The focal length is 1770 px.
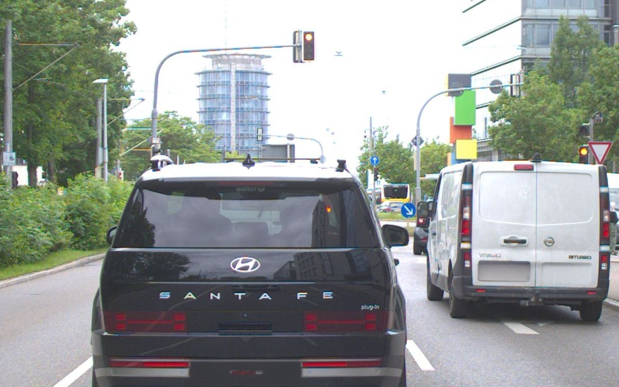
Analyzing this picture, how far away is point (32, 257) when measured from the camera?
3536cm

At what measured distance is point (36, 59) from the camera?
71.8 m

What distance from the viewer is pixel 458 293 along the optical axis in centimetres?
2483

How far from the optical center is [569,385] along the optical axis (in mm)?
14484

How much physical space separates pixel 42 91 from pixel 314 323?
205 feet

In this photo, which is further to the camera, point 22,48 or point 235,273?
point 22,48

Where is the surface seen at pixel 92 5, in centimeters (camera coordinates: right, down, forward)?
(-907, -779, 7393)

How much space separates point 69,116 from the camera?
257ft

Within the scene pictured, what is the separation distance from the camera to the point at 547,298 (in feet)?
67.5

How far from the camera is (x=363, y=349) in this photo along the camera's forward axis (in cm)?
952

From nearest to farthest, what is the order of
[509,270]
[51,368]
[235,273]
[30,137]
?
[235,273]
[51,368]
[509,270]
[30,137]

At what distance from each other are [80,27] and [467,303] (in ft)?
165

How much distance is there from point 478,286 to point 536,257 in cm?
76

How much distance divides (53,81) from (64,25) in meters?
2.28

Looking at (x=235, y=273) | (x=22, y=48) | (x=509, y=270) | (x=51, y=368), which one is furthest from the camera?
(x=22, y=48)

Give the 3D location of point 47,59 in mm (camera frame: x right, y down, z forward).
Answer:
(-10323, -5242, 69761)

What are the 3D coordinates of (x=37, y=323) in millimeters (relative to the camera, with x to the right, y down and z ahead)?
(-3255, 1546, 21125)

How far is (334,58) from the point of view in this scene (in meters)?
53.9

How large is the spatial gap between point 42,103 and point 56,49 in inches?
144

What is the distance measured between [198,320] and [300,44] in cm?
4475

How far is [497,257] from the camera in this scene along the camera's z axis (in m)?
20.7
